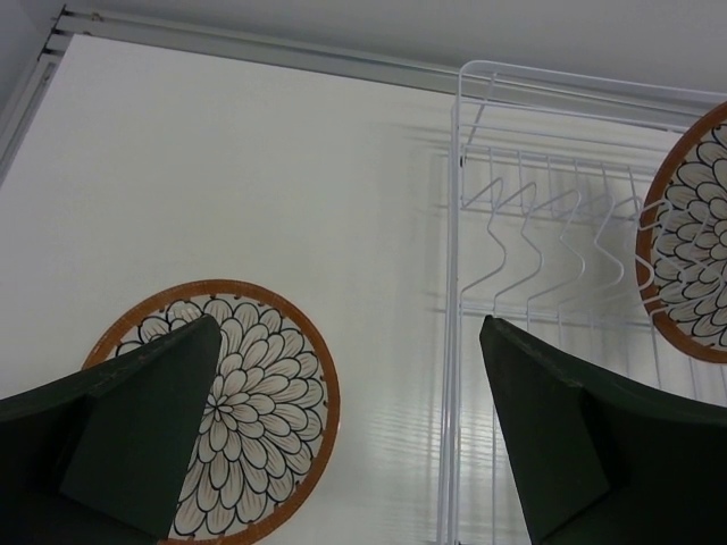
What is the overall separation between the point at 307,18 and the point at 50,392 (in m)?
0.529

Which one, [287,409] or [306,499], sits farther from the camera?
[287,409]

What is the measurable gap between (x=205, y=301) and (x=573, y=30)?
1.582 ft

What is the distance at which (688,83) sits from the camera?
53.6 cm

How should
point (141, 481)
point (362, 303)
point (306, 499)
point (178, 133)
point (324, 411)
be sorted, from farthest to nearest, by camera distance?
point (178, 133)
point (362, 303)
point (324, 411)
point (306, 499)
point (141, 481)

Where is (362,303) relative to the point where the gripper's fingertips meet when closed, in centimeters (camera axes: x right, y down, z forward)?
(0.2, 1.1, 26.4)

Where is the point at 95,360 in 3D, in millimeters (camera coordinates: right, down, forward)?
(-213, 69, 345)

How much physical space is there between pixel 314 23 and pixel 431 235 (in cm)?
29.0

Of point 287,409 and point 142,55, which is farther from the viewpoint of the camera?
point 142,55

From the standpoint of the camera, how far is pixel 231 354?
380mm

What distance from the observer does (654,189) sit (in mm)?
415

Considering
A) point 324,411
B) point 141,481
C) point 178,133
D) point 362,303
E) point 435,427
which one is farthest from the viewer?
point 178,133

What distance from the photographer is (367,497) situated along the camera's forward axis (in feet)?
1.170

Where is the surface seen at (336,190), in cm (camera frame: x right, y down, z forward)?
(-3.2, -8.3, 45.3)

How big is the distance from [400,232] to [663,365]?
280mm

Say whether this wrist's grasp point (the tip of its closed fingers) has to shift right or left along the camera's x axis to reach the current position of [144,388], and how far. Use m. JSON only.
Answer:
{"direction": "left", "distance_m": 0.043}

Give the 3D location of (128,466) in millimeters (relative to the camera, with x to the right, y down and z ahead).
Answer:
(-50, 41, 92)

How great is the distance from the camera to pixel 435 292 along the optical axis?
423 mm

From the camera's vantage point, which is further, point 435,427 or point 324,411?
point 435,427

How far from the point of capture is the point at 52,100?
18.39 inches

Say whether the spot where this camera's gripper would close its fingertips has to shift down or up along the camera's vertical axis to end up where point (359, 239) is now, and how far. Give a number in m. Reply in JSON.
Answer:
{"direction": "up", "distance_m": 0.051}

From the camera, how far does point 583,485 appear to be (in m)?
0.080

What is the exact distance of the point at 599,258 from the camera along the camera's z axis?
1.478ft

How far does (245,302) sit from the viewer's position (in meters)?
0.384

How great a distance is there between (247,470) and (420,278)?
0.734 feet

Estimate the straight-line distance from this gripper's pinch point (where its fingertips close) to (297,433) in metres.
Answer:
0.242

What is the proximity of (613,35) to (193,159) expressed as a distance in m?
0.476
